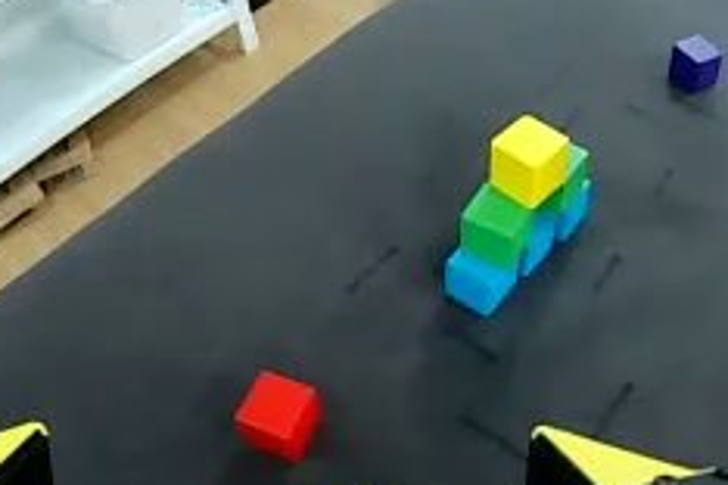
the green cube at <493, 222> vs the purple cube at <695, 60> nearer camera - The green cube
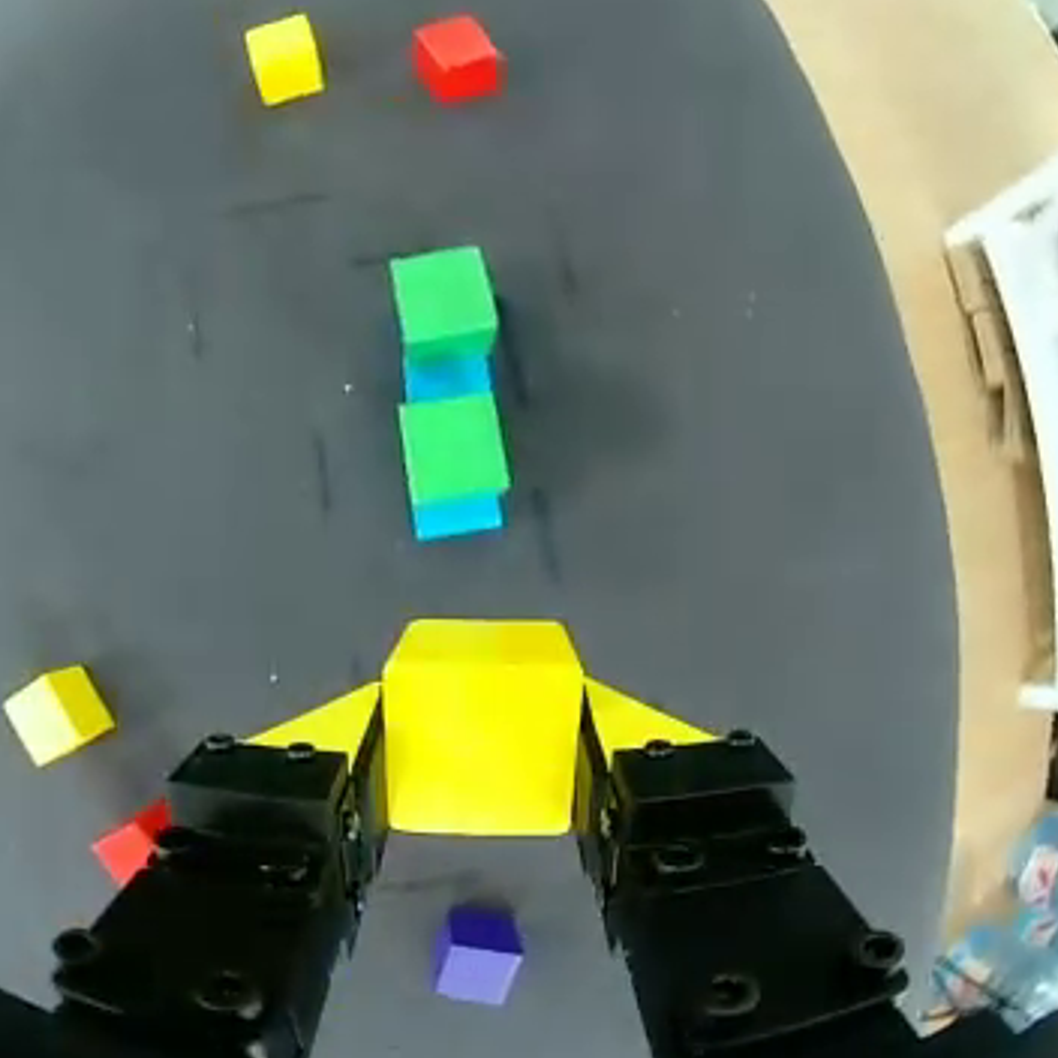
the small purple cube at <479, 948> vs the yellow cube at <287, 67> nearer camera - The small purple cube
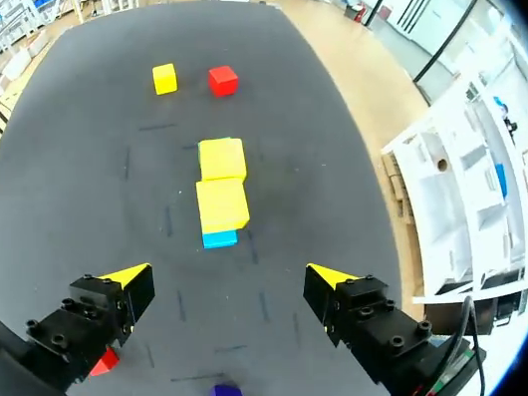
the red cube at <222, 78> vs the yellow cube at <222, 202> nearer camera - The yellow cube
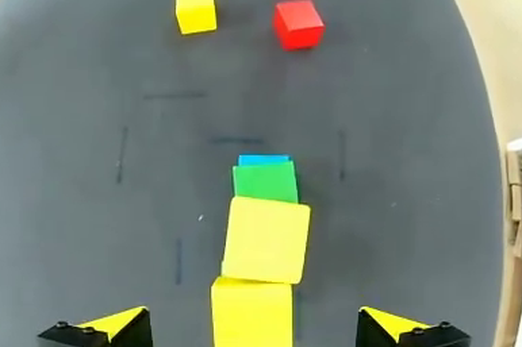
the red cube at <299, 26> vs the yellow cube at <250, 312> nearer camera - The yellow cube
